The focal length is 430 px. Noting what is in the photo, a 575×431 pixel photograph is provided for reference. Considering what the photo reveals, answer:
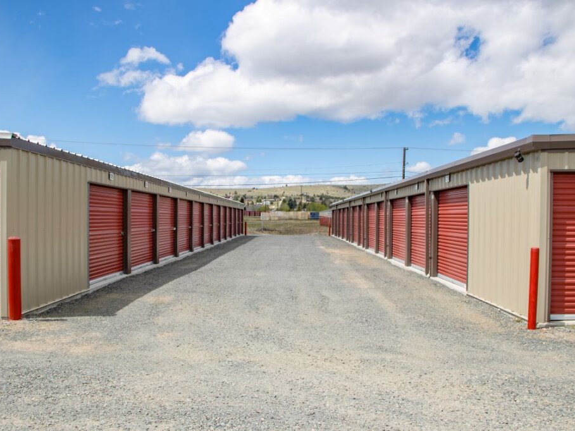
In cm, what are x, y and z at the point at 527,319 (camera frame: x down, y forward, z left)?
(174, 725, -401)

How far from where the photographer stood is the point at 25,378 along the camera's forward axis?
15.5 ft

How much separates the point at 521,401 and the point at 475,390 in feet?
1.42

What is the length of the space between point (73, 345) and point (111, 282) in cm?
562

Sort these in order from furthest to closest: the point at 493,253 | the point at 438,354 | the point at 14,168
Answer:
the point at 493,253 > the point at 14,168 > the point at 438,354

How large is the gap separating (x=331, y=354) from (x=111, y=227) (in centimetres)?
831

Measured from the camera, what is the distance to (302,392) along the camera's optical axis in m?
4.49

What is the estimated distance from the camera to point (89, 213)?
1020 centimetres

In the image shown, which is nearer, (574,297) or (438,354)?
(438,354)

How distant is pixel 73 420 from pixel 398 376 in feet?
11.0

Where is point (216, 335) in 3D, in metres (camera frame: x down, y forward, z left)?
(1.81, 6.48, 1.06)

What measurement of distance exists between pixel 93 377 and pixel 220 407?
167cm

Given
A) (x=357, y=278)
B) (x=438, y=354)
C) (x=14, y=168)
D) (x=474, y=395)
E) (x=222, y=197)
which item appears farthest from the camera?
(x=222, y=197)

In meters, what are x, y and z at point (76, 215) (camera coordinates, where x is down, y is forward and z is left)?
(-0.01, 9.38, 4.60)

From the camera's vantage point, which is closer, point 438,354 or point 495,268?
point 438,354

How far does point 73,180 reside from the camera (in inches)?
364

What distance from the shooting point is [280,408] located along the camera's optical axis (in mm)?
4113

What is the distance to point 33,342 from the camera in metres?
6.01

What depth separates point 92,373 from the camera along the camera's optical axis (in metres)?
4.92

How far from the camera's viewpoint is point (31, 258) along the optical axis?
25.2 ft

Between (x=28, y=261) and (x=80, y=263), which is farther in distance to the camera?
(x=80, y=263)

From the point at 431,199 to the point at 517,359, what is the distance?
784cm

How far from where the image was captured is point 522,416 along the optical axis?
4.00 metres
